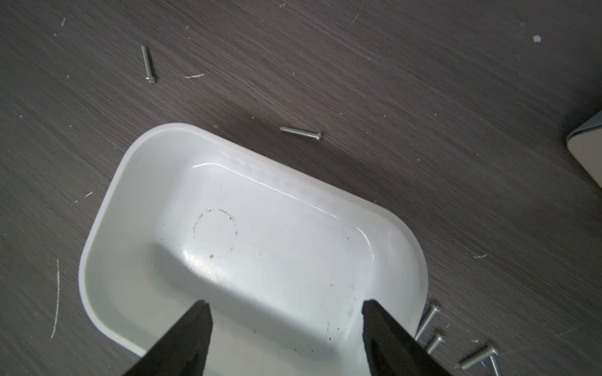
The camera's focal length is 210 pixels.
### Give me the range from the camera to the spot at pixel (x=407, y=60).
221 mm

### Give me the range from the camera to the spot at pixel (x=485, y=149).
208 mm

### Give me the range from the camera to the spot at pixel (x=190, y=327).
74 mm

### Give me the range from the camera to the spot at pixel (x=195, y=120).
230 mm

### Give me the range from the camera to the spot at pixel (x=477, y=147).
209 mm

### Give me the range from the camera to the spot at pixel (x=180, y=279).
211 mm

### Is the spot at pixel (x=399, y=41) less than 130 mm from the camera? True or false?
false

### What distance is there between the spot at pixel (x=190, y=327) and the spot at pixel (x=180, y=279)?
162 mm

